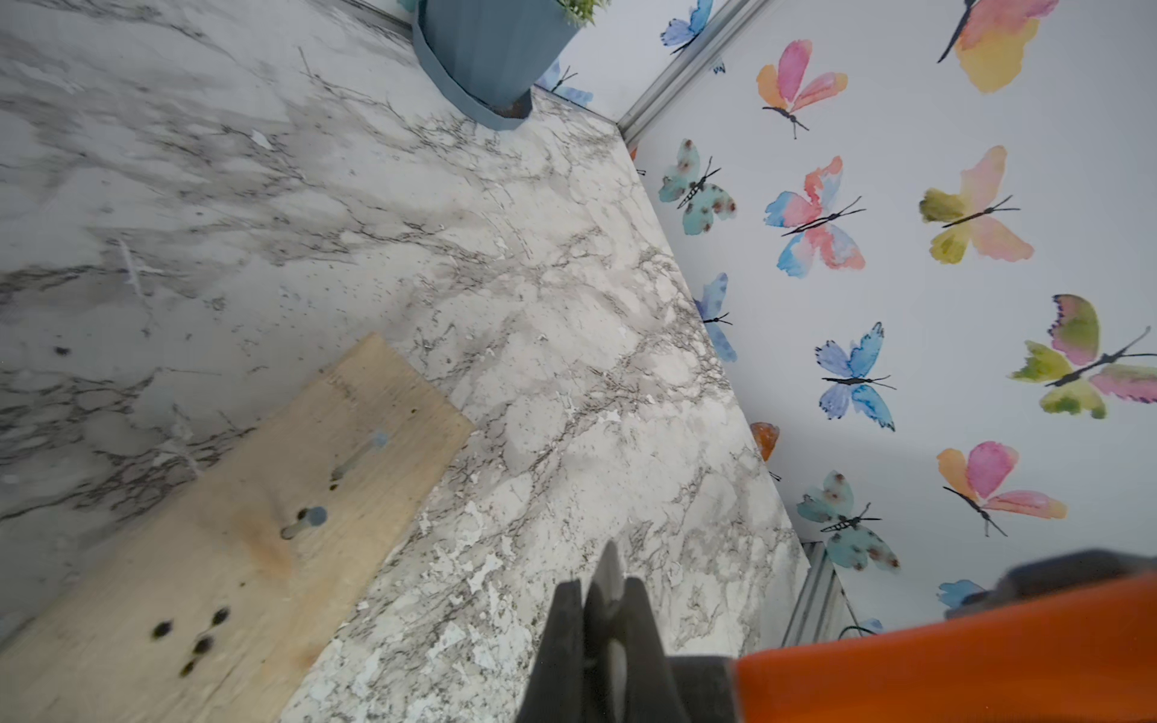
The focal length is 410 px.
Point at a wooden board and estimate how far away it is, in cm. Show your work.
Location: (219, 563)
Endpoints: (167, 499), (316, 659)
Apparent size = sqrt((316 - 167)**2 + (659 - 499)**2) = 219 px
Real size ~ 8.3 cm
Depth = focal length * real size / apparent size = 410 * 8.3 / 219 = 15.5 cm
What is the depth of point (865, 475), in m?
0.591
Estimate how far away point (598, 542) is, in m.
0.348
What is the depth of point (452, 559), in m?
0.259
